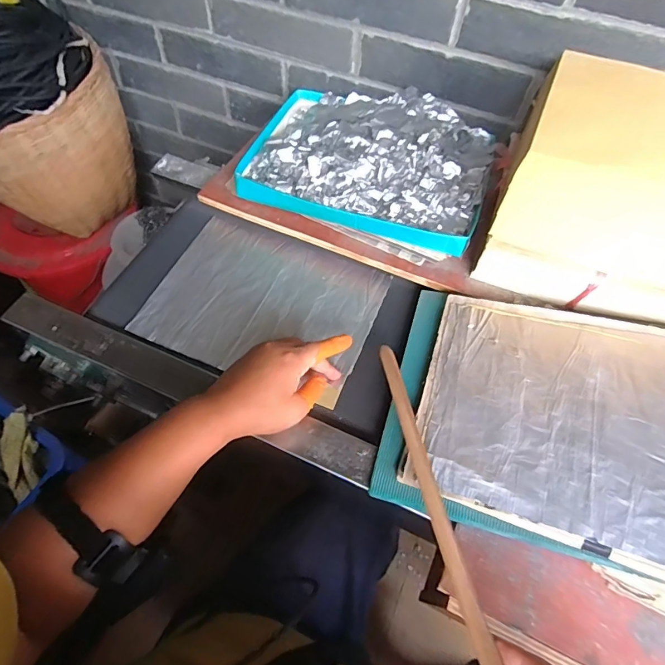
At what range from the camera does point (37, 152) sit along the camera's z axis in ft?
2.29

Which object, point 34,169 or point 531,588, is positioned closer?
point 531,588

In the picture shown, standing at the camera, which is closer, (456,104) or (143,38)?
(456,104)

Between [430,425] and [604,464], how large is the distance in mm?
136

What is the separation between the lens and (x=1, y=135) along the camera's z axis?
0.65m

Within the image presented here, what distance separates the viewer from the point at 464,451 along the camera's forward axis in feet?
1.25

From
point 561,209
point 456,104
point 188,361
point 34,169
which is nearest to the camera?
point 561,209

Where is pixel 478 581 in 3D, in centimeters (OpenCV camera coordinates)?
(11.7, 20.1, 36.1)

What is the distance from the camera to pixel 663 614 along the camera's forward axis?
351 mm

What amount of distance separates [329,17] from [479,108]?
237 mm

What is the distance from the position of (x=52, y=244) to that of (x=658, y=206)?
1056mm

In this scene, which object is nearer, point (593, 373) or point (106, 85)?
point (593, 373)

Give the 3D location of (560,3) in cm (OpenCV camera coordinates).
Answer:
(24.5, -35.5, 49.0)

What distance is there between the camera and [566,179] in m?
0.42

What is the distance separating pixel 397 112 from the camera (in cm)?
59.6

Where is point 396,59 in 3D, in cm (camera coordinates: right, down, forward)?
(8.6, -36.8, 60.3)

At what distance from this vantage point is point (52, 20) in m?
0.69

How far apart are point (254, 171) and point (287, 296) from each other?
181 mm

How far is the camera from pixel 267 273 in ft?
1.80

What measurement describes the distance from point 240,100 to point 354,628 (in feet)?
2.61

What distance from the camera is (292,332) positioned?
504 millimetres

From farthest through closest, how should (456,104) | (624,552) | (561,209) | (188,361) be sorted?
1. (456,104)
2. (188,361)
3. (561,209)
4. (624,552)

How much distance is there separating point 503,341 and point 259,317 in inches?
10.45
